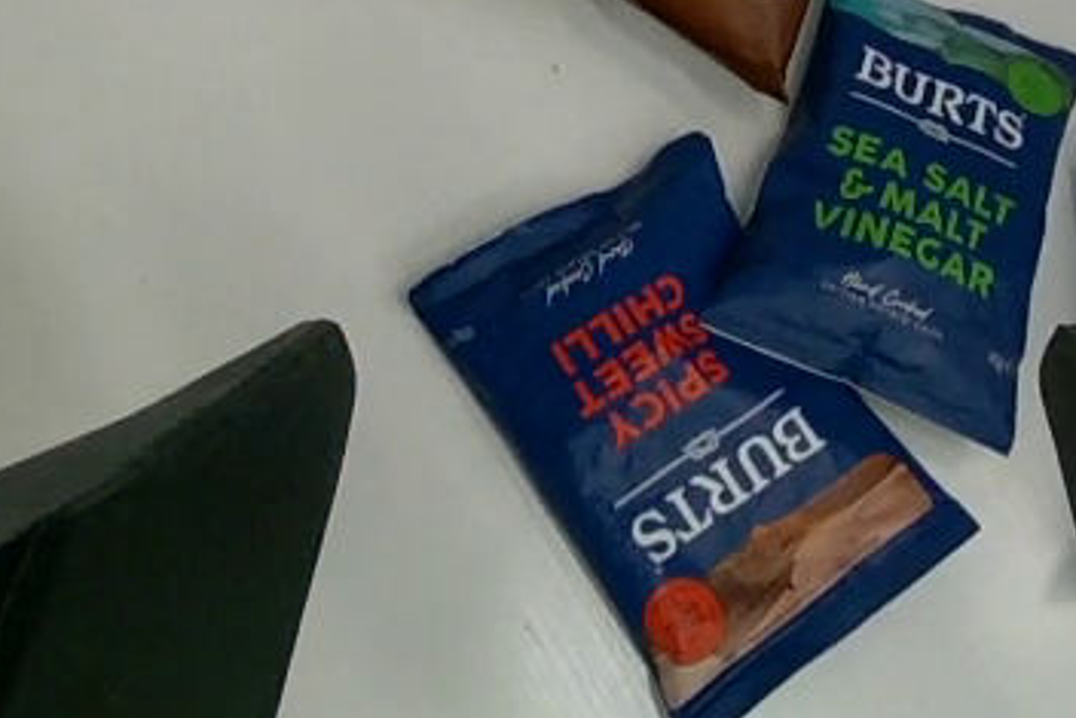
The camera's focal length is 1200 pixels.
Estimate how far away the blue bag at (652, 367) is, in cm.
45.3
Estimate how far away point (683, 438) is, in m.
0.441
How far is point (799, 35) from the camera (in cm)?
53.2
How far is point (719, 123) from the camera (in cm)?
51.4
